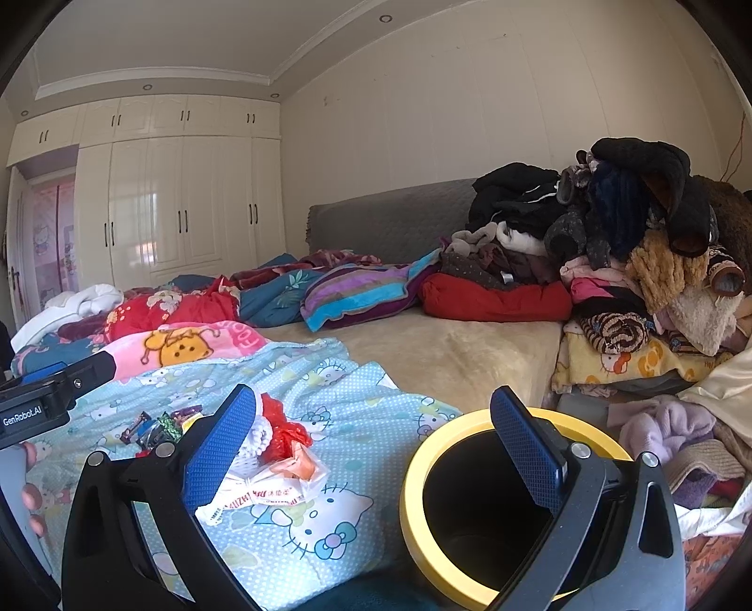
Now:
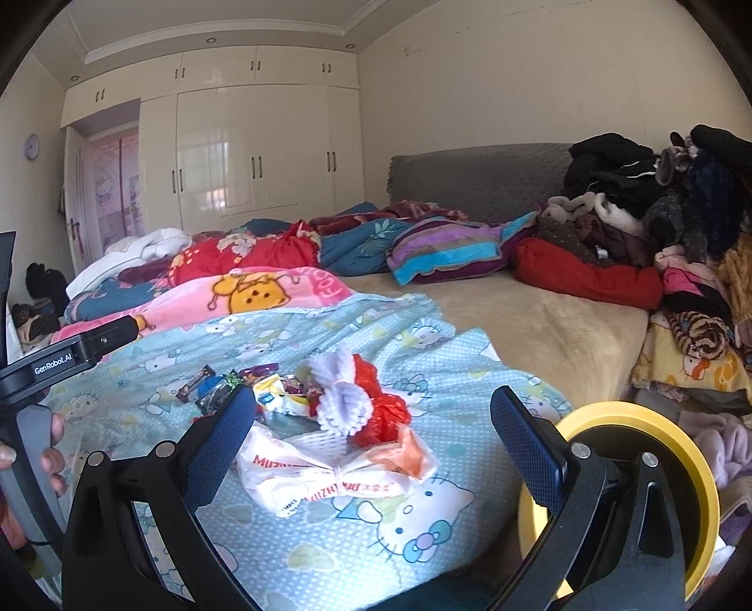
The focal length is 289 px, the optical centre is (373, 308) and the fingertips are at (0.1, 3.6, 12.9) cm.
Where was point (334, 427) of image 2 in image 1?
[244, 449]
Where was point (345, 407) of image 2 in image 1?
[251, 433]
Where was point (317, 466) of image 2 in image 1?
[232, 479]
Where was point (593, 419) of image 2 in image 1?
[469, 427]
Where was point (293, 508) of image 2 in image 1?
[219, 517]
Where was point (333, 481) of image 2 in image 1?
[245, 491]
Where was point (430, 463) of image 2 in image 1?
[320, 471]
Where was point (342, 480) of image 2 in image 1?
[252, 489]
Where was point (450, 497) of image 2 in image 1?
[350, 503]
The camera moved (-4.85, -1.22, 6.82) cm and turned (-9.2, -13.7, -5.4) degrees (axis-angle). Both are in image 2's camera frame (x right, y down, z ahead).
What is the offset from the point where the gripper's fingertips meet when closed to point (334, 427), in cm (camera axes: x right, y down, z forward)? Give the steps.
Match in image 1: (244, 449)
Lens distortion: too large to triangulate
Estimated depth ≈ 25.0 cm
Right of the camera ≈ -3.6 cm
Down from the camera ≈ 11.1 cm
Offset = (right, down, depth) - fingertips = (-3.6, 11.1, 25.0) - (0.1, 3.6, 12.9) = (-3.7, 7.5, 12.1) cm
Is that point where the fingertips would close? no
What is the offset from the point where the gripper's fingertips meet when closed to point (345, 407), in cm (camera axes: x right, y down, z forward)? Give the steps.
Match in image 1: (251, 433)
Lens distortion: too large to triangulate
Estimated depth ≈ 25.9 cm
Right of the camera ≈ -2.7 cm
Down from the camera ≈ 9.3 cm
Offset = (right, down, depth) - fingertips = (-2.7, 9.3, 25.9) - (0.1, 3.6, 12.9) = (-2.8, 5.7, 13.0) cm
Is that point where the fingertips would close? no
